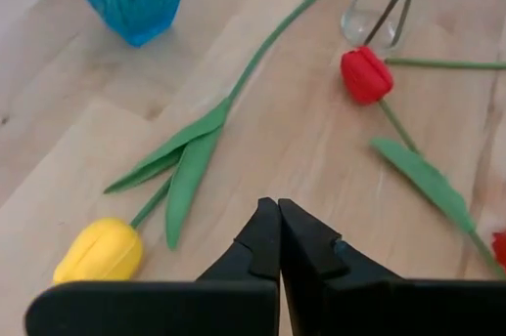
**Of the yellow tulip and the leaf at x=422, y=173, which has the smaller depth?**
the yellow tulip

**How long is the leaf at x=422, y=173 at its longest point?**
8.7 centimetres

